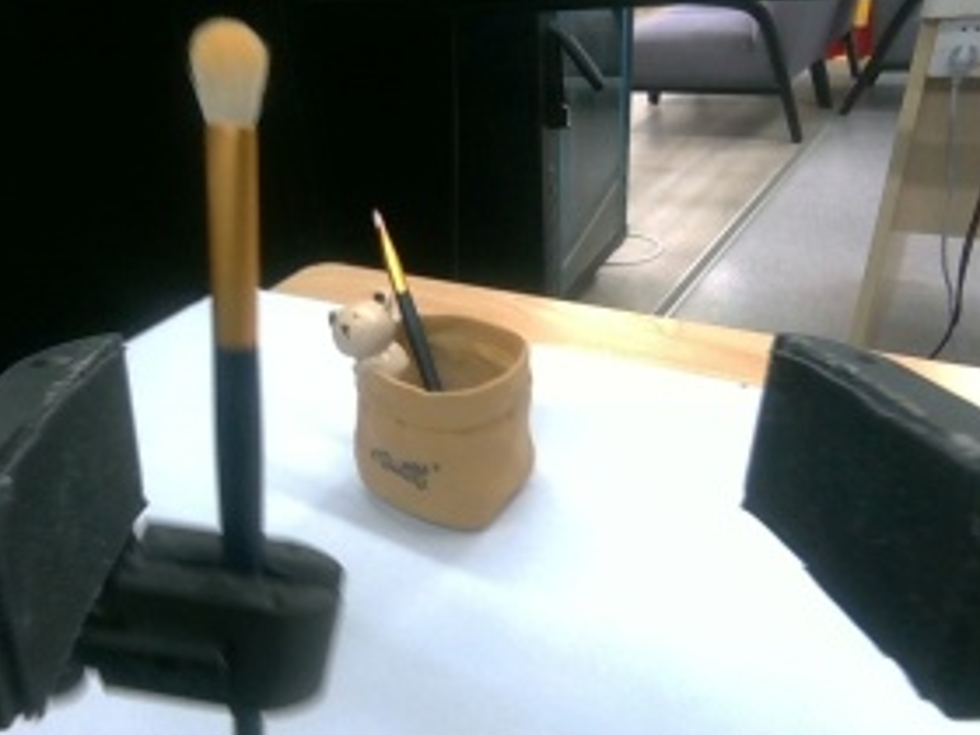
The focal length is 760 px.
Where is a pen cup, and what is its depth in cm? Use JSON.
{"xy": [446, 453], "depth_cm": 32.2}
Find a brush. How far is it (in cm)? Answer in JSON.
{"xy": [414, 337], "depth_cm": 35.5}
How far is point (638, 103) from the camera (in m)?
3.815
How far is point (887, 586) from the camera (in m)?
0.082
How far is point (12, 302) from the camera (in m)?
1.208
